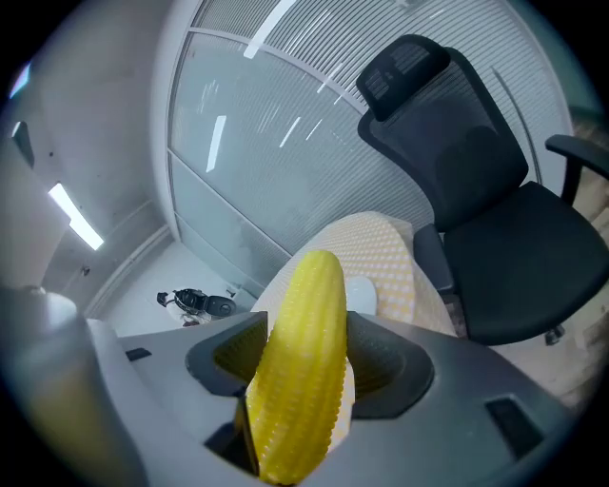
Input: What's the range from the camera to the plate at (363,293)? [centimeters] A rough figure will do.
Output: 25
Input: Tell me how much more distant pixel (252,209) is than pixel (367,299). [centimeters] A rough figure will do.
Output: 86
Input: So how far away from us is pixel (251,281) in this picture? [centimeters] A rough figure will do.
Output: 210
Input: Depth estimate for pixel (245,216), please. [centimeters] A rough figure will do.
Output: 118
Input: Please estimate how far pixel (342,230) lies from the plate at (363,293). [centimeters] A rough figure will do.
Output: 37
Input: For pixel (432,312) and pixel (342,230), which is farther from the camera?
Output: pixel (342,230)
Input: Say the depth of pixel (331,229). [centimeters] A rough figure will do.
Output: 70
